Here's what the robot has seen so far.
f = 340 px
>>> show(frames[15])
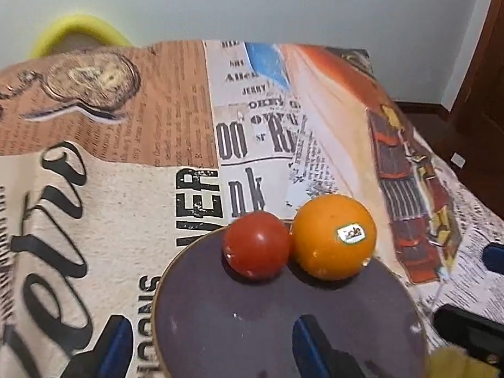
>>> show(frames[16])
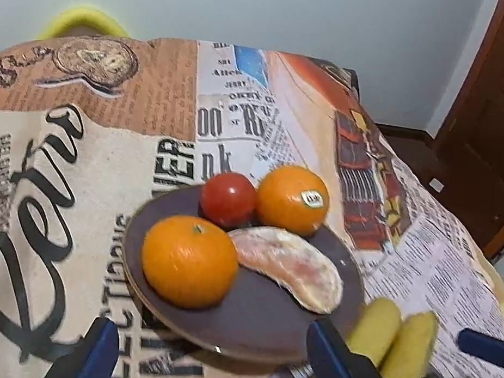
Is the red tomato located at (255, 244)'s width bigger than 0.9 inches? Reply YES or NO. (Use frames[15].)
YES
